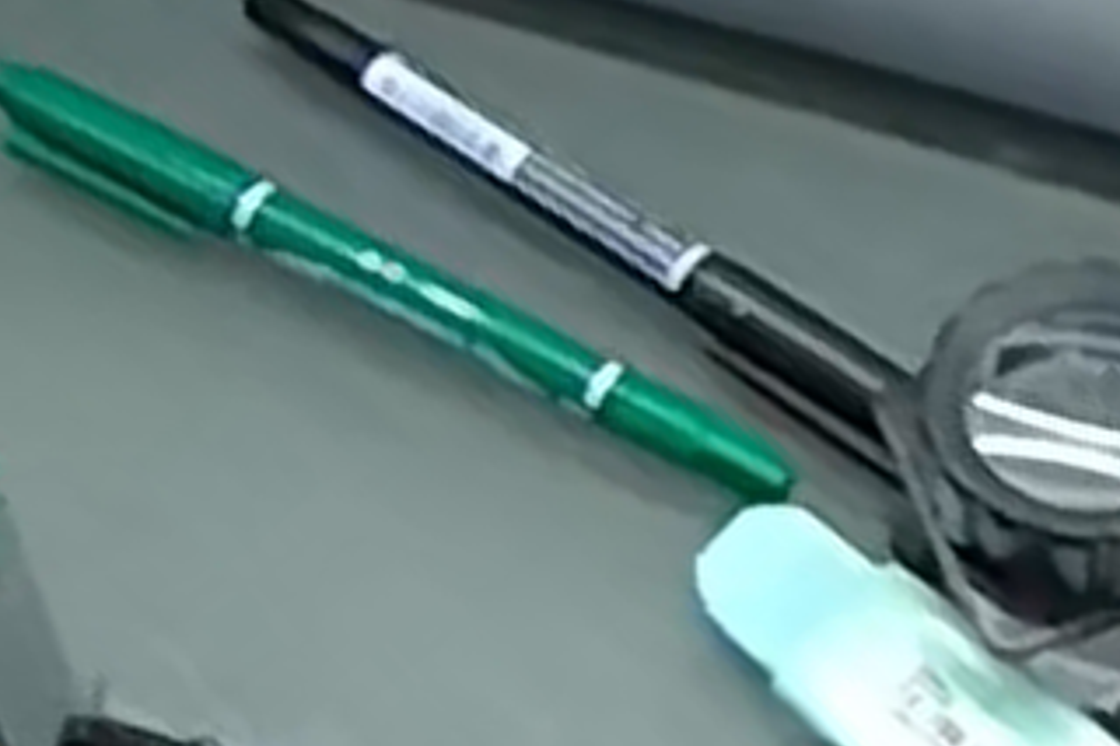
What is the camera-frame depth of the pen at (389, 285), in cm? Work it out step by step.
Edge pixels: (0, 95), (789, 474)
Real size across the view ≈ 12.7 cm
Apparent size = sqrt((789 - 0)^2 + (474 - 95)^2) = 875 px
Focal length ≈ 2690 px
Depth = focal length * real size / apparent size = 2690 * 12.7 / 875 = 39.0 cm
